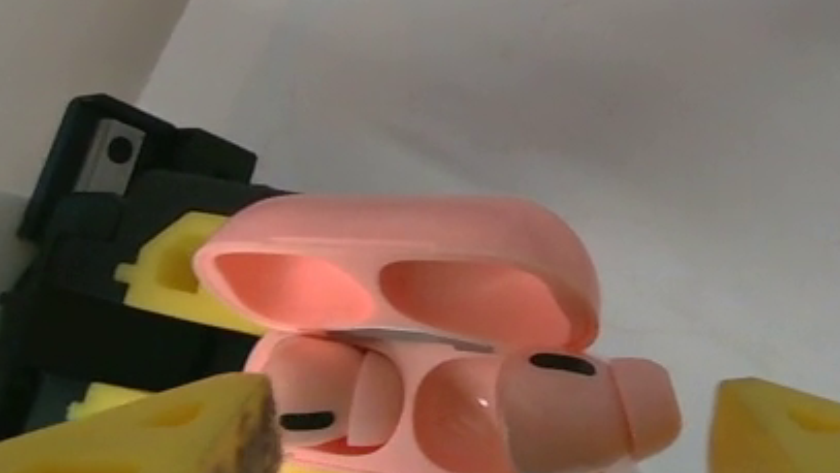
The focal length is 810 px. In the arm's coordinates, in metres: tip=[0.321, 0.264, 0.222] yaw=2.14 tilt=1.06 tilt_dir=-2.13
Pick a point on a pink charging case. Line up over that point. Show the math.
Pink charging case: at (430, 321)
Spot straight below the gripper: (494, 414)
Gap right in the picture ≈ -0.013 m
Gap up in the picture ≈ 0.012 m
Picture right, in the arm's axes = (cos(yaw), sin(yaw)) = (cos(2.14), sin(2.14)) = (-0.539, 0.842)
Picture up, in the arm's axes = (-sin(yaw), cos(yaw)) = (-0.842, -0.539)
Move = gap right × picture right + gap up × picture up = -0.013 × (-0.539, 0.842) + 0.012 × (-0.842, -0.539) = (-0.003, -0.017) m
Goal = tip + move = (0.321, 0.264) + (-0.003, -0.017) = (0.318, 0.247) m
Distance to move = √((-0.003)² + (-0.017)²) = 0.017 m
Lined up before moving (within 0.02 m)? 0.017 < 0.02, so yes
